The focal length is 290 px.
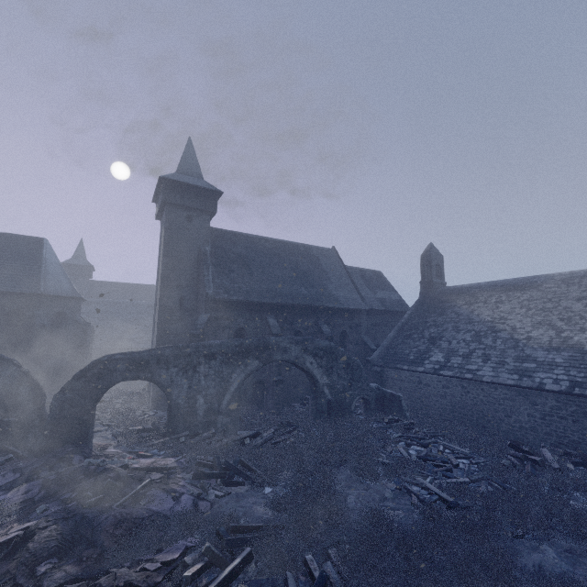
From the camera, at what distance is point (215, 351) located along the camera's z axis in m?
14.4

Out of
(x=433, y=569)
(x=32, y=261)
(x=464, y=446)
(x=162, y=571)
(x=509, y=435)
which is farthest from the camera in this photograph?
(x=32, y=261)

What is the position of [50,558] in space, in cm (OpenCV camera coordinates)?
(-493, 538, 596)

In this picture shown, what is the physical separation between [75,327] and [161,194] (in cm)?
1268

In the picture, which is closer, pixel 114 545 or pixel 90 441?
pixel 114 545

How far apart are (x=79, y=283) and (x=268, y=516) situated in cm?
5324

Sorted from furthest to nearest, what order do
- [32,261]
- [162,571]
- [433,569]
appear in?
[32,261] > [433,569] > [162,571]

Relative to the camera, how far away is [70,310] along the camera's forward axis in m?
22.6

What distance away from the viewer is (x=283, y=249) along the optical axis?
2548cm

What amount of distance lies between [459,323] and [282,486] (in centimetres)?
1621

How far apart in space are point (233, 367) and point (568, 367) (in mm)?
15540

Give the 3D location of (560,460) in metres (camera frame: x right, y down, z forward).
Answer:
(10.29, 6.44, 11.30)

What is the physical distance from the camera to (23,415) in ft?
39.2

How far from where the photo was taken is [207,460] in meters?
10.8

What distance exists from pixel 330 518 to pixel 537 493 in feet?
21.9

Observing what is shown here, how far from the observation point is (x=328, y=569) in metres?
5.92

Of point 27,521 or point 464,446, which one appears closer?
point 27,521

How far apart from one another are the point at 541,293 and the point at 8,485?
86.2 ft

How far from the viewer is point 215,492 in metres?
9.23

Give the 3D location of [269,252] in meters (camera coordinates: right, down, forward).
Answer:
(-2.01, -3.38, 24.30)

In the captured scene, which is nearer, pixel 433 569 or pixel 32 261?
pixel 433 569

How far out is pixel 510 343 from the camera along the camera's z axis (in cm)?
1623

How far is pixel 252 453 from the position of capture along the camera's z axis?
38.6 ft
